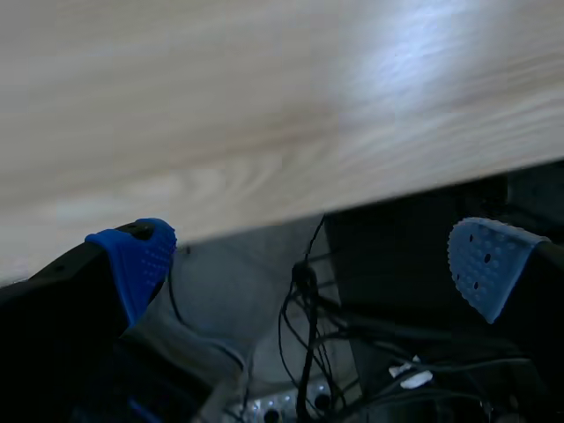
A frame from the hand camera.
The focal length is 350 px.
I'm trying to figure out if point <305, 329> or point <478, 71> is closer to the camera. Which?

point <478, 71>

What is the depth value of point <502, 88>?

around 180 millimetres

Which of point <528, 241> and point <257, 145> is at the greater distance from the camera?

point <257, 145>

